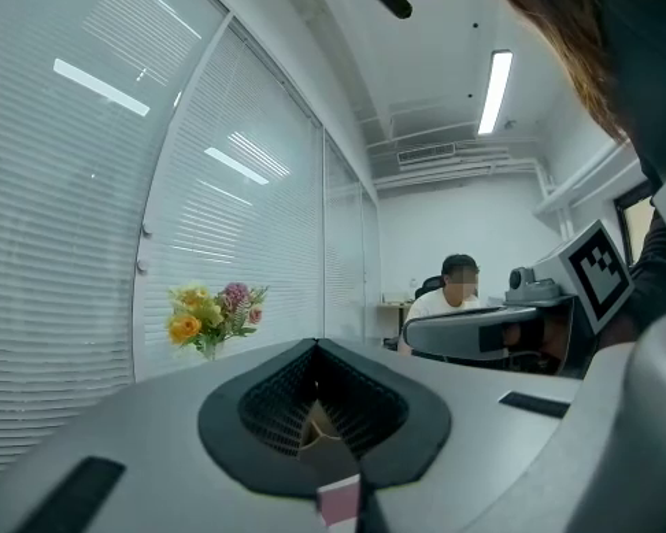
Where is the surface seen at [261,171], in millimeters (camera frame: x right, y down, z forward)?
(-327, -431, 845)

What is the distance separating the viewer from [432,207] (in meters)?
3.222

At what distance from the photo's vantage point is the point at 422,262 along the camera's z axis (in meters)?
3.230

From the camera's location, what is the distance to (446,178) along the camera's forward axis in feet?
9.695

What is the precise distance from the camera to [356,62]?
159.2 cm

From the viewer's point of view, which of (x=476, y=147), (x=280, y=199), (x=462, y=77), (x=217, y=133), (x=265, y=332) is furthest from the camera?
(x=476, y=147)

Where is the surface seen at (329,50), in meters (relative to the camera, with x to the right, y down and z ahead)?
(0.021, -2.226, 1.470)

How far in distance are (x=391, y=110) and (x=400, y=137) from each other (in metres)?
0.475

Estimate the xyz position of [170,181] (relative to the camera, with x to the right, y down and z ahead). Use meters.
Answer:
(-0.473, -0.239, 0.464)

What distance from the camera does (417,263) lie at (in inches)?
128.16

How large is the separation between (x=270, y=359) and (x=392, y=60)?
2.757 m

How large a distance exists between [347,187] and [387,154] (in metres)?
1.730

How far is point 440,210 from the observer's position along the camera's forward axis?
3.174m

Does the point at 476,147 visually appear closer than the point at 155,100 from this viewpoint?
No

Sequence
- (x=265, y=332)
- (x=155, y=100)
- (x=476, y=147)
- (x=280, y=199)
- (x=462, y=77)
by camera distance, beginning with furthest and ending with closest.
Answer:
(x=476, y=147), (x=462, y=77), (x=280, y=199), (x=265, y=332), (x=155, y=100)

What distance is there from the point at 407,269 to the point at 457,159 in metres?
1.874

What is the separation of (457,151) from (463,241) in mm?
1418

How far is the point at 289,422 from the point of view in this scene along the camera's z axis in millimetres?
86

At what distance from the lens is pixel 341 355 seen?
94 millimetres

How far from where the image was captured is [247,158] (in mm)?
760

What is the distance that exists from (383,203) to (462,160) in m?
1.468

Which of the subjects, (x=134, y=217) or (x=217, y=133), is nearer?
(x=134, y=217)

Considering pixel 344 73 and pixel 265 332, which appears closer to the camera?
pixel 265 332
